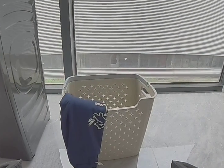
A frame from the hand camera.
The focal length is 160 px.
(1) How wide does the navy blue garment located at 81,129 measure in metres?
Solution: Looks like 0.158 m.
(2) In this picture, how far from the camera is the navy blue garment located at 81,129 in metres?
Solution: 0.549 m.
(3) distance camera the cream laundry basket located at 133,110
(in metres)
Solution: The cream laundry basket located at 133,110 sits about 0.597 m away.
